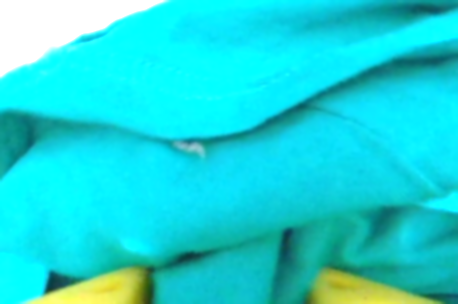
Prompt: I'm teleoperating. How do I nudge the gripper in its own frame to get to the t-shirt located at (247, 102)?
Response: Right: 4 millimeters; up: 46 millimeters; forward: 3 millimeters

